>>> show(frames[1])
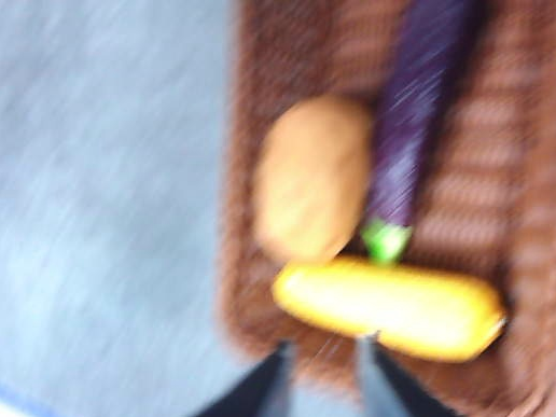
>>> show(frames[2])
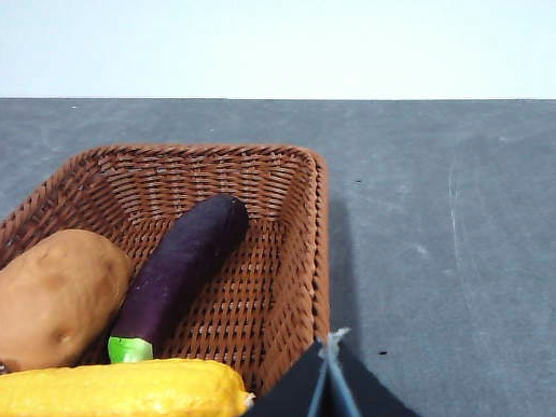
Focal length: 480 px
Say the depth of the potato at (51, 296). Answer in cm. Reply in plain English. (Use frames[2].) It's 23.0 centimetres away.
